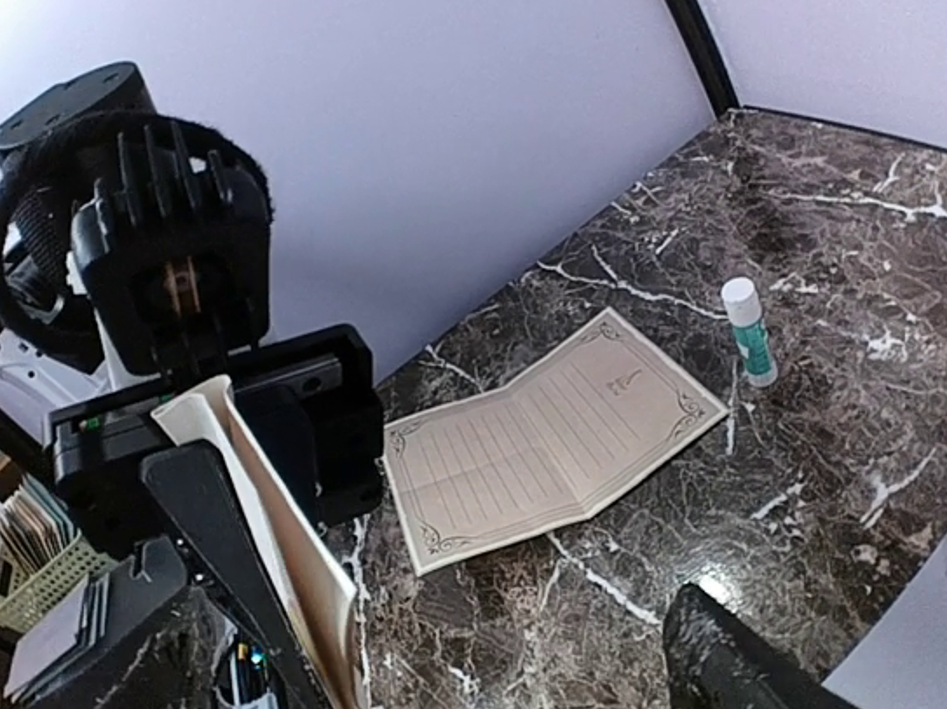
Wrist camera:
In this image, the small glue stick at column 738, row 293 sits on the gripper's right.
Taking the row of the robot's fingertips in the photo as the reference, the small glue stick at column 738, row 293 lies above it.
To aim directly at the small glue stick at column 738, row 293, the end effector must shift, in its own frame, down.
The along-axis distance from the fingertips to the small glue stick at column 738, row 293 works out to 26.5 cm.
